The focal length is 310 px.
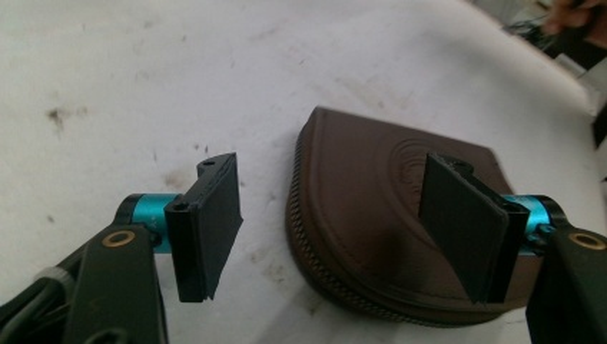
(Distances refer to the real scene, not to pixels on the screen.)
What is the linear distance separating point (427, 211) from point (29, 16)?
7.46 inches

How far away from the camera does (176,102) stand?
14.3 centimetres

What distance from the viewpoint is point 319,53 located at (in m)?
0.213

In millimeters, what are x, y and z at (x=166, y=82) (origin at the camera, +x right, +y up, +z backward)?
(-65, 43, -148)

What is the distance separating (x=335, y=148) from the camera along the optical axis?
0.413 feet

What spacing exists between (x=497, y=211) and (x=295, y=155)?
0.093 metres

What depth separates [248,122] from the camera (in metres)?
0.152

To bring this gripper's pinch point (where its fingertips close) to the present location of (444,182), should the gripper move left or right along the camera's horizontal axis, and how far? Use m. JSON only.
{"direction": "right", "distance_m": 0.031}

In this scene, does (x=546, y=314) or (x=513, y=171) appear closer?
(x=546, y=314)

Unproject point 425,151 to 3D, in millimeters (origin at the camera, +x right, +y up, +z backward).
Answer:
(61, 10, -155)

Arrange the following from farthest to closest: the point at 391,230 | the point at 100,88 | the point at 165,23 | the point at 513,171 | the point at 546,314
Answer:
the point at 513,171
the point at 165,23
the point at 100,88
the point at 391,230
the point at 546,314

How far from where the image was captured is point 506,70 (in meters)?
0.333

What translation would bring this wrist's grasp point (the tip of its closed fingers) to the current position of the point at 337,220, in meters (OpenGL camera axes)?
(0.002, -0.010, 0.001)

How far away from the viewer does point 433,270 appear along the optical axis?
3.93 inches

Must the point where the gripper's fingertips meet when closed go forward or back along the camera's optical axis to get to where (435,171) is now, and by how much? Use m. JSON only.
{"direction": "back", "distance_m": 0.019}

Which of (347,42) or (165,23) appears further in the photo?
(347,42)

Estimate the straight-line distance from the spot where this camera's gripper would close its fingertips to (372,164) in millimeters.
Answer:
26

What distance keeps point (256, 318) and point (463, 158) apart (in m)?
0.129

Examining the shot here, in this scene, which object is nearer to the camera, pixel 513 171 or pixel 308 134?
pixel 308 134

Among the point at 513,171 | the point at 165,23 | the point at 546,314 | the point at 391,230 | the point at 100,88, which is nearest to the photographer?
the point at 546,314

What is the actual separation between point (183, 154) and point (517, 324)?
16.5 centimetres

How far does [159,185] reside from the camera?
117 millimetres

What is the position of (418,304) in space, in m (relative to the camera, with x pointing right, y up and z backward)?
(0.040, -0.046, -0.106)

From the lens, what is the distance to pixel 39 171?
104 mm

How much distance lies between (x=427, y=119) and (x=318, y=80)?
0.081m

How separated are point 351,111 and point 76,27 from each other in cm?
14.7

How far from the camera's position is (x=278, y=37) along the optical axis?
0.676ft
